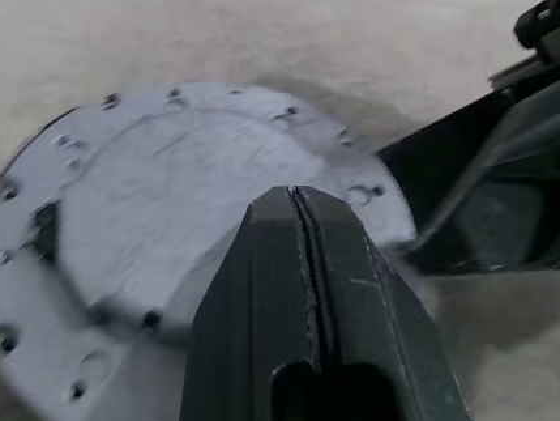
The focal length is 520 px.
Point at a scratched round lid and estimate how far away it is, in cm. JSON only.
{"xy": [106, 233], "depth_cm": 10.2}
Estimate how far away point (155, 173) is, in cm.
11.5
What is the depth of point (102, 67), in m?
0.184
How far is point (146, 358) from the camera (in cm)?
9.0
